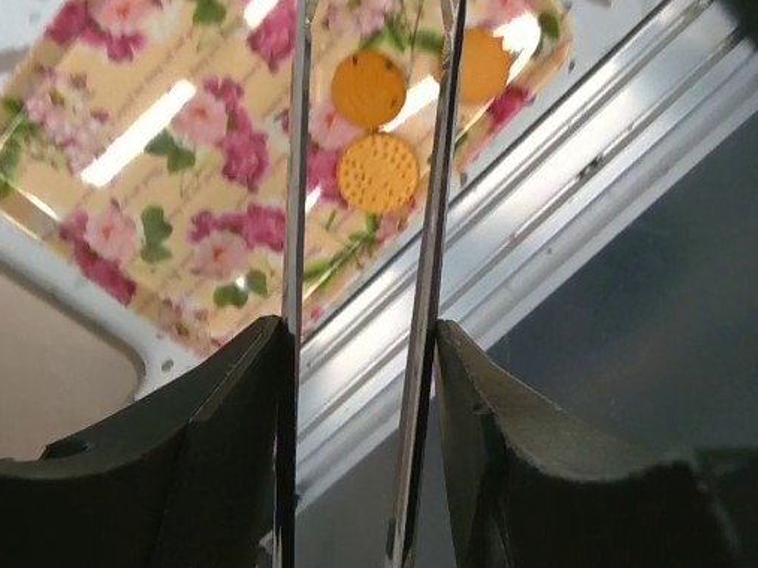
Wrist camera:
Want the flowered tray @ [132, 144] farther from the image centre? Push it from which side, right or left? -> Right.
With 12 o'clock as straight ahead, which is closer to the direction of the flowered tray @ [132, 144] for a viewer in front of the camera looking back at it: 3 o'clock or 9 o'clock? -> 3 o'clock.
